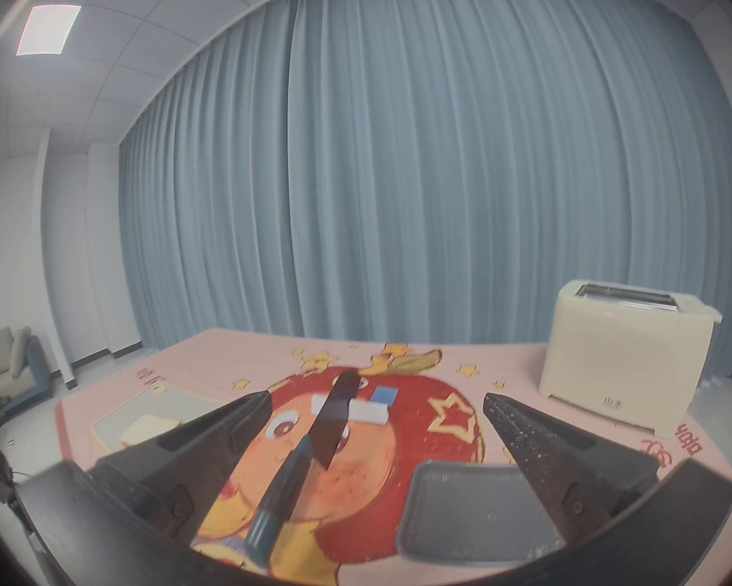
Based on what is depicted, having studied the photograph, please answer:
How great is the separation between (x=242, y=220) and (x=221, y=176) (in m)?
0.375

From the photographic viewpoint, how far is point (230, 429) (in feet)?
0.218

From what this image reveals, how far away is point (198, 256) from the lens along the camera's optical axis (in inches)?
56.56

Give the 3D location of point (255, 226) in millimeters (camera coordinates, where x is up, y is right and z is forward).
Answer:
(357, -612, 1147)

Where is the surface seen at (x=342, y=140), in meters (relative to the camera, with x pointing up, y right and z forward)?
(0.709, -0.117, 0.928)

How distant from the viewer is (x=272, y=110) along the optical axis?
3.141 ft

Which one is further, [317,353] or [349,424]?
[317,353]

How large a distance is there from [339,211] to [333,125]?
42.1cm

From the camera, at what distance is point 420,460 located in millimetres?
219

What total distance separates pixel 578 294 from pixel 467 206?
26.59 inches

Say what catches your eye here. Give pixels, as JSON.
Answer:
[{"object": "knife", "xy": [306, 451]}]

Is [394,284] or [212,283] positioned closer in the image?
[394,284]

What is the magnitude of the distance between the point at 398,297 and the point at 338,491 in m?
0.860

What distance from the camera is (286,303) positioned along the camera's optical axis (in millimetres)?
1179

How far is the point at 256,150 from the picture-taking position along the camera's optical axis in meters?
1.052

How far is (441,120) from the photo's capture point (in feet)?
2.466

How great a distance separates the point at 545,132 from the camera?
614mm
